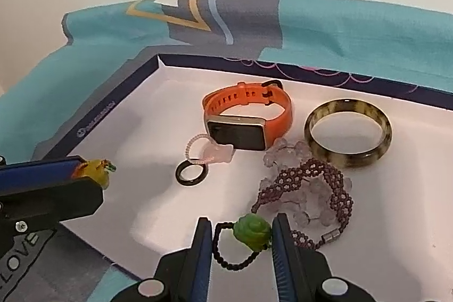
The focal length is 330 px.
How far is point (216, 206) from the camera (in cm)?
20.0
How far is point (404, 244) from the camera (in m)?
0.155
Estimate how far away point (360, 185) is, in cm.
18.9
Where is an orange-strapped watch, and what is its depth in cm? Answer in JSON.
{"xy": [245, 132], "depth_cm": 21.8}
